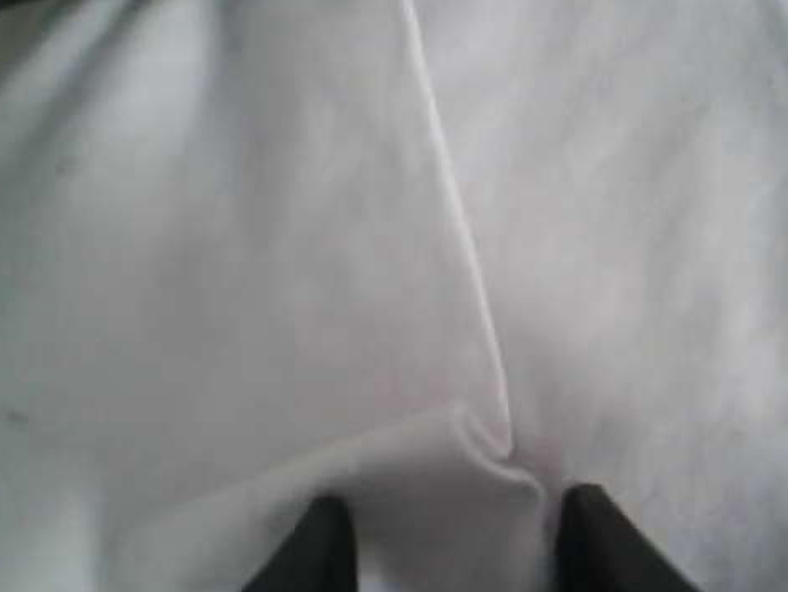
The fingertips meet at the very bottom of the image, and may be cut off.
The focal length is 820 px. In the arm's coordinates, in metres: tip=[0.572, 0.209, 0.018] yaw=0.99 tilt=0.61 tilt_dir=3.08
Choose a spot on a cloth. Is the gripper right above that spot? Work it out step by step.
Cloth: pixel (264, 227)
Where the gripper would land: (473, 561)
Error right in the picture ≈ -0.039 m
Error up in the picture ≈ 0.056 m
Picture right, in the arm's axes = (cos(yaw), sin(yaw)) = (cos(0.99), sin(0.99)) = (0.549, 0.836)
Picture up, in the arm's axes = (-sin(yaw), cos(yaw)) = (-0.836, 0.549)
Move = error right × picture right + error up × picture up = -0.039 × (0.549, 0.836) + 0.056 × (-0.836, 0.549) = (-0.068, -0.002) m
Target = tip + move = (0.572, 0.209) + (-0.068, -0.002) = (0.504, 0.207) m
Distance to move = √((-0.068)² + (-0.002)²) = 0.068 m
Lined up (within 0.02 m)? 0.068 ≥ 0.02, so no
